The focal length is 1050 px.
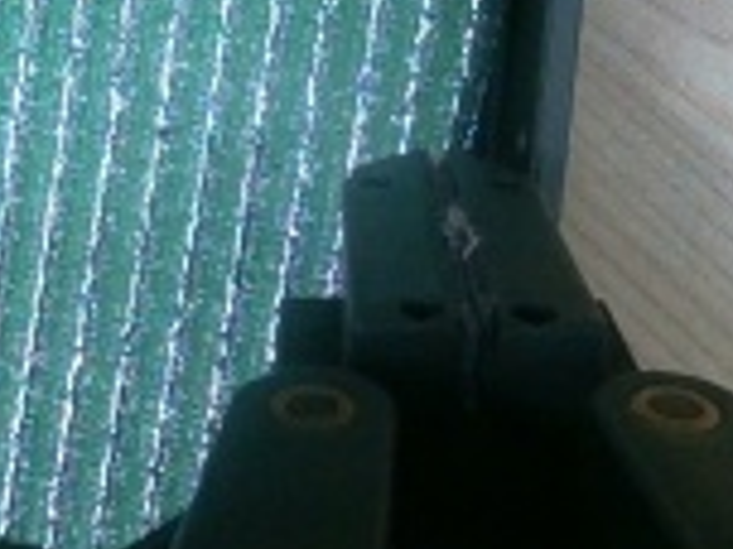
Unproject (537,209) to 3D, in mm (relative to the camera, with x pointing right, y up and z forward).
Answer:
(16, 6, 97)

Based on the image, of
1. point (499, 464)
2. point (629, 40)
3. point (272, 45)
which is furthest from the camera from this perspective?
point (629, 40)

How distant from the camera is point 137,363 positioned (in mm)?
133

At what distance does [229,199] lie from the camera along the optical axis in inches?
5.01

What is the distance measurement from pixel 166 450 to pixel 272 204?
0.036 metres

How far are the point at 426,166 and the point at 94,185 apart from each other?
0.137 ft

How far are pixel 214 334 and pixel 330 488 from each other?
0.068 meters

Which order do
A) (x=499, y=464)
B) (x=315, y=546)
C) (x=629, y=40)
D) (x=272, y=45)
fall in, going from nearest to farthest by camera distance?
(x=315, y=546) → (x=499, y=464) → (x=272, y=45) → (x=629, y=40)

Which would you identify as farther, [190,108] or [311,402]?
[190,108]

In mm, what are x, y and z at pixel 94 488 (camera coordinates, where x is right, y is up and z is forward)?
(-35, -28, 137)

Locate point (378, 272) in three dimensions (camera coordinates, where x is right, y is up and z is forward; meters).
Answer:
(0.001, 0.000, 0.088)

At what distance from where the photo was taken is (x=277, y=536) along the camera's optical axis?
6.2 centimetres

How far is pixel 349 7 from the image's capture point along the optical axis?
120 mm

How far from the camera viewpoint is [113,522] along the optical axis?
0.138m

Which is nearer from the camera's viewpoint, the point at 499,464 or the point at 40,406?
the point at 499,464

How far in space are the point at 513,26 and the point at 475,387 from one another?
53mm

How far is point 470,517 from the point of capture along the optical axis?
0.271 ft

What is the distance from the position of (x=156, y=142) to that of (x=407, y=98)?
3.0 centimetres

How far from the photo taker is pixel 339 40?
122 mm

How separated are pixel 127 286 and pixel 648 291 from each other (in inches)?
2.98

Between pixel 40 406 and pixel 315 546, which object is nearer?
pixel 315 546

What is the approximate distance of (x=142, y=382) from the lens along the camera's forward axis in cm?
13.4

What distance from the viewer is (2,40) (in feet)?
0.435
